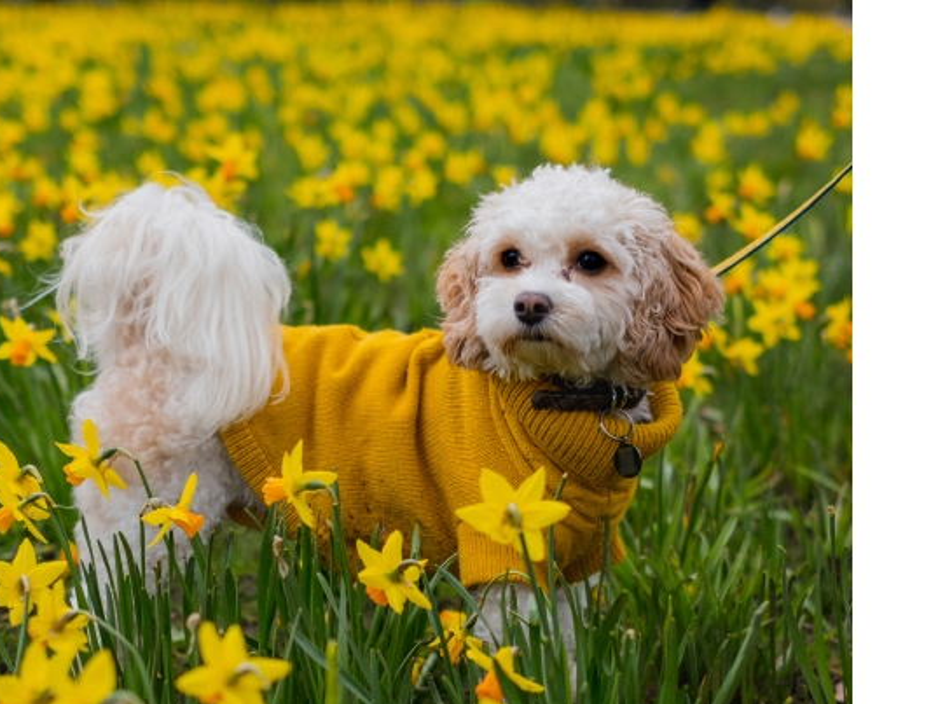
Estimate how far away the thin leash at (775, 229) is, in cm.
148.5
